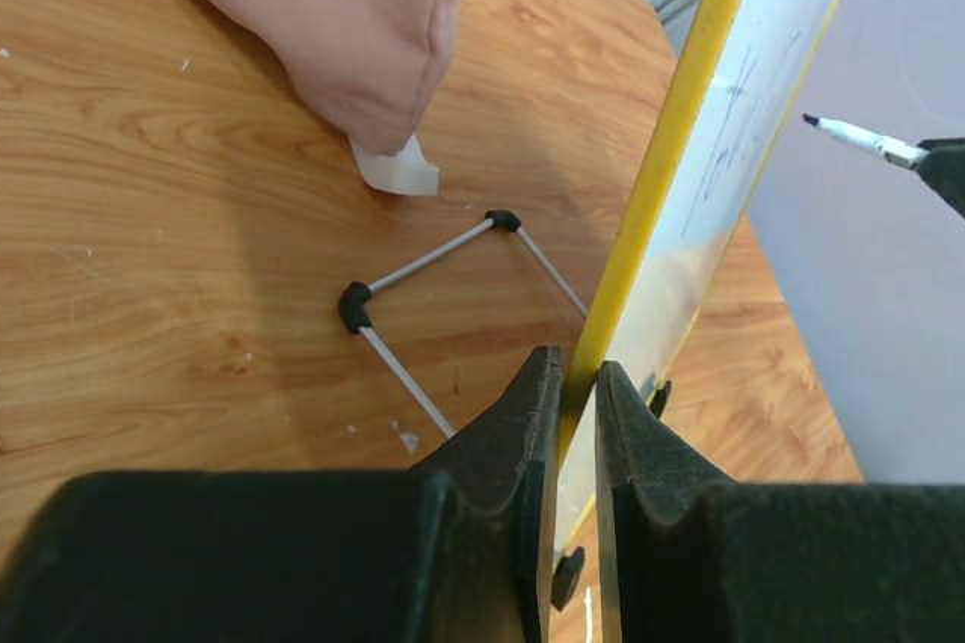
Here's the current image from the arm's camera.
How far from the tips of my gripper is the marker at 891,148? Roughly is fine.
0.20 m
